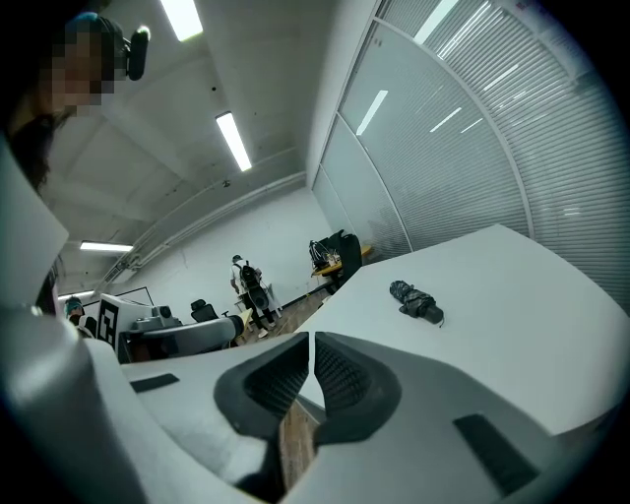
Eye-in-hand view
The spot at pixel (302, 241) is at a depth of 139.5 inches.
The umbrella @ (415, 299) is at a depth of 14.6 inches.
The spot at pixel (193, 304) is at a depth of 97.1 inches.
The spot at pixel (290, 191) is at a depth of 141.3 inches.
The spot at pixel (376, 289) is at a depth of 26.8 inches.
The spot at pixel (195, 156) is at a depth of 84.0 inches.
